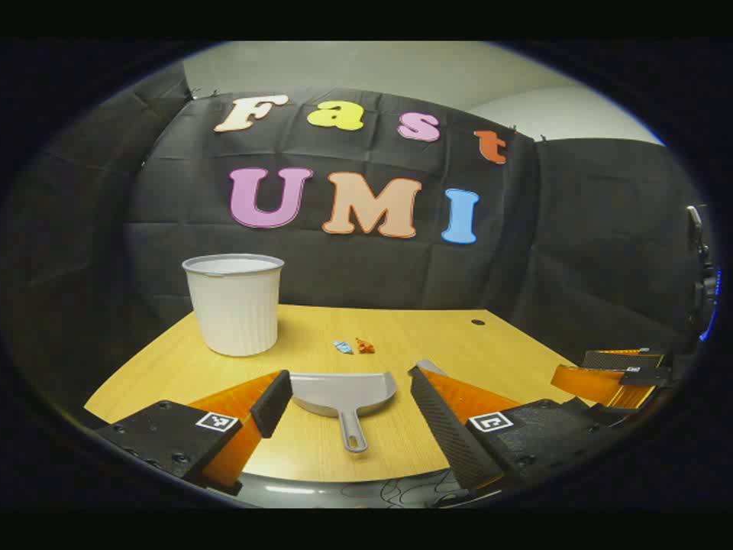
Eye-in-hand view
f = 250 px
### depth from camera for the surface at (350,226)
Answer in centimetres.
72.7

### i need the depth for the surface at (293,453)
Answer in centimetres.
19.2

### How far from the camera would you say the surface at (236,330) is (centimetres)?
36.8

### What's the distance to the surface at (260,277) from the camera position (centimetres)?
37.3

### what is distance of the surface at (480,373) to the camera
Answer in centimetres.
41.9

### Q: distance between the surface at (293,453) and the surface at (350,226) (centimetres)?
66.4

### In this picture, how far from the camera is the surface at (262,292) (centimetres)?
38.3

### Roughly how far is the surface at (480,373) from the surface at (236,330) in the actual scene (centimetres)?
47.6

